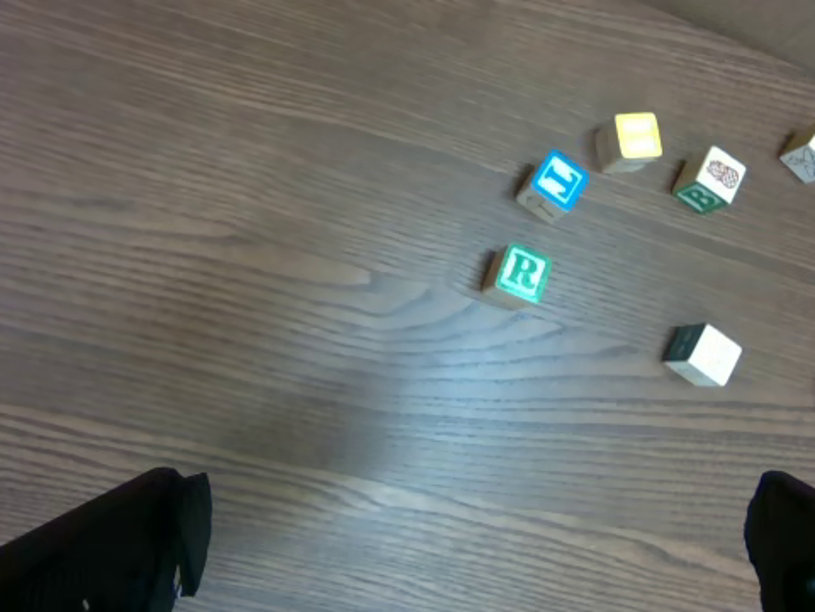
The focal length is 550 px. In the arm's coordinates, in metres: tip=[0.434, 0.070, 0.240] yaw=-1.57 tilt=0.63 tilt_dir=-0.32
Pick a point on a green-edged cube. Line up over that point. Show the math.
Green-edged cube: at (515, 281)
Spot straight below the gripper: (360, 418)
Gap right in the image ≈ 0.088 m
Gap up in the image ≈ 0.082 m
Image right, in the arm's axes = (cos(yaw), sin(yaw)) = (cos(-1.57), sin(-1.57)) = (0.001, -1.000)
Image up, in the arm's axes = (-sin(yaw), cos(yaw)) = (1.000, 0.001)
Move = gap right · image right + gap up · image up = 0.088 · (0.001, -1.000) + 0.082 · (1.000, 0.001) = (0.082, -0.088) m
Target = tip + move = (0.434, 0.070) + (0.082, -0.088) = (0.516, -0.018) m
Length of the move = √(0.082² + (-0.088)²) = 0.120 m
Lined up before the move (within 0.02 m)? 0.120 ≥ 0.02, so no
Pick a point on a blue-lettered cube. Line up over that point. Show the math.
Blue-lettered cube: at (552, 187)
Spot straight below the gripper: (360, 418)
Gap right in the image ≈ 0.112 m
Gap up in the image ≈ 0.142 m
Image right, in the arm's axes = (cos(yaw), sin(yaw)) = (cos(-1.57), sin(-1.57)) = (0.001, -1.000)
Image up, in the arm's axes = (-sin(yaw), cos(yaw)) = (1.000, 0.001)
Move = gap right · image right + gap up · image up = 0.112 · (0.001, -1.000) + 0.142 · (1.000, 0.001) = (0.142, -0.112) m
Target = tip + move = (0.434, 0.070) + (0.142, -0.112) = (0.576, -0.042) m
Length of the move = √(0.142² + (-0.112)²) = 0.181 m
Lined up before the move (within 0.02 m)? 0.181 ≥ 0.02, so no
